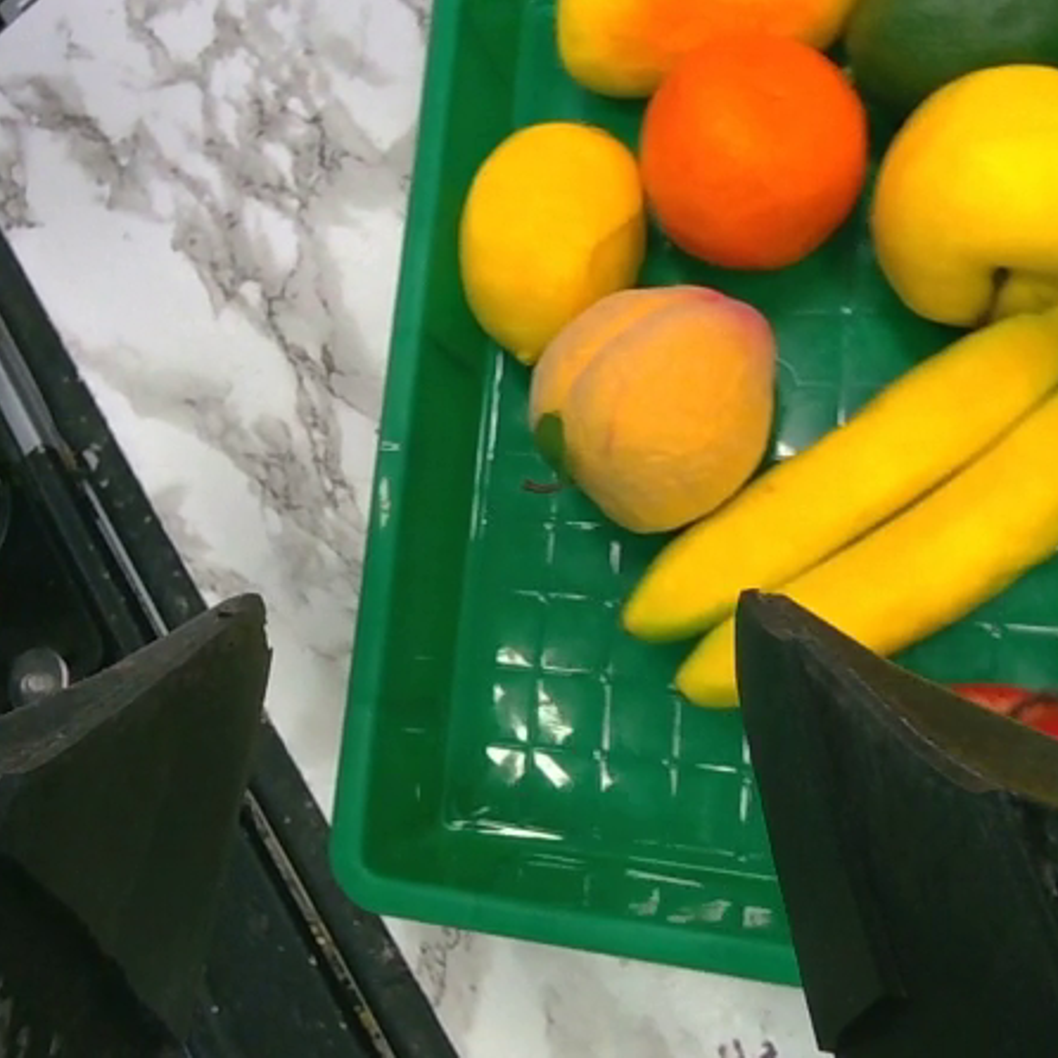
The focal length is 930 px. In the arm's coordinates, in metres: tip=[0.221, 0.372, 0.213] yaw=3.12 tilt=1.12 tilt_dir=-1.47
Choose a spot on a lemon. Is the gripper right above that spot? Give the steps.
Lemon: pixel (551, 221)
Where the gripper would land: (665, 673)
Gap right in the image: about -0.023 m
Gap up in the image: about 0.145 m
Image right, in the arm's axes = (cos(yaw), sin(yaw)) = (cos(3.12), sin(3.12)) = (-1.000, 0.022)
Image up, in the arm's axes = (-sin(yaw), cos(yaw)) = (-0.022, -1.000)
Move = gap right * image right + gap up * image up = -0.023 * (-1.000, 0.022) + 0.145 * (-0.022, -1.000) = (0.020, -0.146) m
New position = tip + move = (0.221, 0.372) + (0.020, -0.146) = (0.241, 0.226) m
Length of the move = sqrt(0.020^2 + (-0.146)^2) = 0.147 m
Lined up (within 0.02 m)? 0.147 >= 0.02, so no
